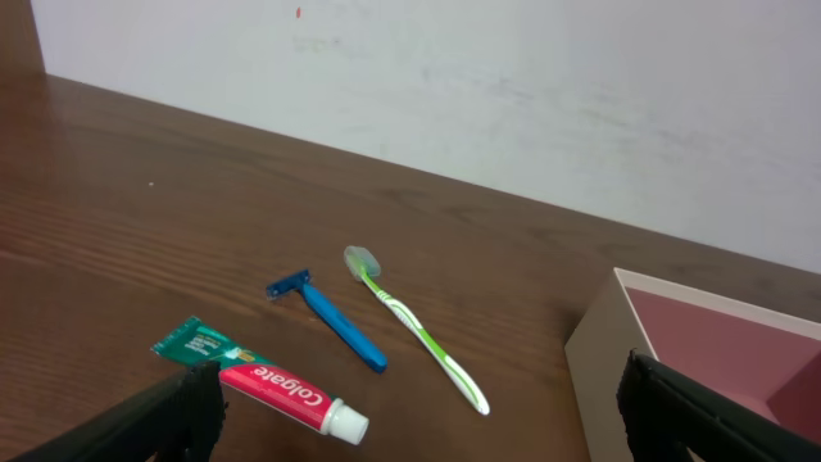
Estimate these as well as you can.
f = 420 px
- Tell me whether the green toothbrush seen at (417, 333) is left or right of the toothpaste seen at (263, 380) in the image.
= right
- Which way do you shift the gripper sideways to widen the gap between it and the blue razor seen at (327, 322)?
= right
